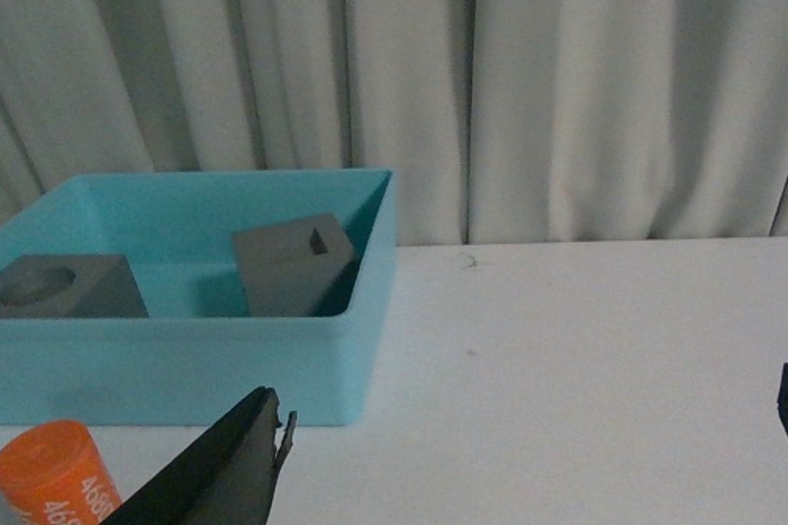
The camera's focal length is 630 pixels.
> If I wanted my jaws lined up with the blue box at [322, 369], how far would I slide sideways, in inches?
3.8 inches left
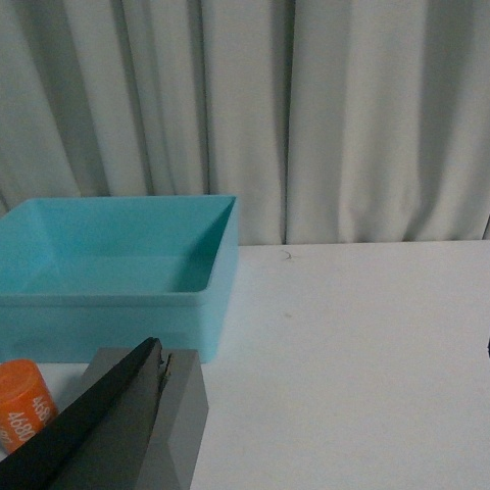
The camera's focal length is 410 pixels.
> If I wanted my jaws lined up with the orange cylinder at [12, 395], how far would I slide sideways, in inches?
8.6 inches left
